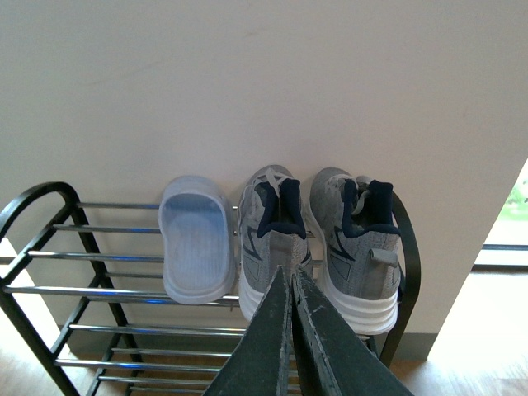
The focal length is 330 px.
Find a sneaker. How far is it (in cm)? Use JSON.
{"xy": [349, 214], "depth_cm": 34.0}
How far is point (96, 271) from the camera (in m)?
0.618
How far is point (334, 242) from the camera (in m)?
0.338
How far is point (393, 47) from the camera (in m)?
0.422
